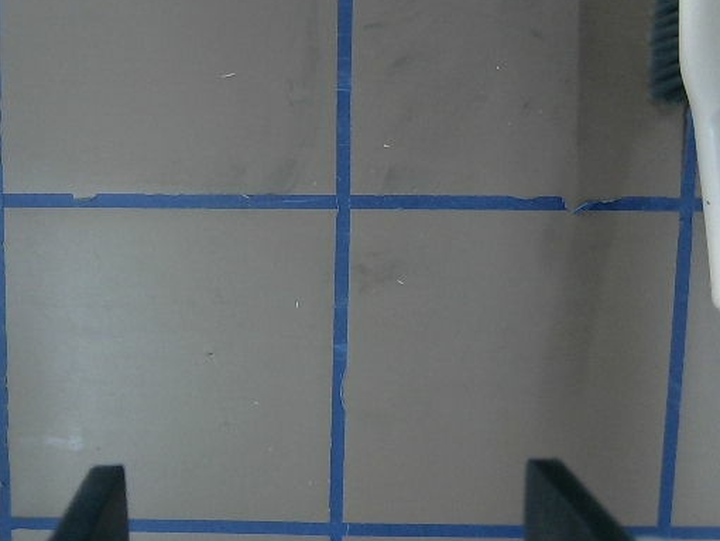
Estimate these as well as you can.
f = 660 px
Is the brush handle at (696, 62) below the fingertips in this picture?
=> No.
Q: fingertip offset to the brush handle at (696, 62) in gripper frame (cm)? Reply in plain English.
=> 23.9 cm right, 14.1 cm up and 24.9 cm forward to reach the brush handle at (696, 62).
